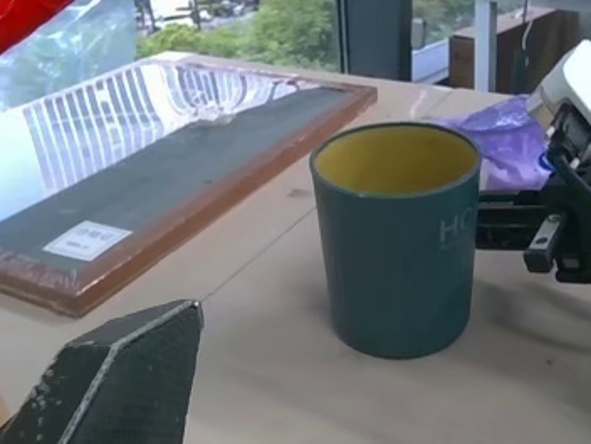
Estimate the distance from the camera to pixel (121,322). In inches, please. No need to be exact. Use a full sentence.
From where the picture was taken, pixel (121,322) is about 3 inches away.
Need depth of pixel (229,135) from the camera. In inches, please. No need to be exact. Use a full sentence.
The estimated depth of pixel (229,135) from the camera is 24 inches.
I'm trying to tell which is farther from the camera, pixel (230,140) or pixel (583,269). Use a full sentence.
Between pixel (230,140) and pixel (583,269), the one lying at greater depth is pixel (230,140).
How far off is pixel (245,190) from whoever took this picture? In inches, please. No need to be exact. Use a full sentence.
From where the picture was taken, pixel (245,190) is about 20 inches away.
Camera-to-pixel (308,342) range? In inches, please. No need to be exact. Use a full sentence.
The camera sees pixel (308,342) at a depth of 13 inches.
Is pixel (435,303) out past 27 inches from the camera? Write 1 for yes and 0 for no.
0
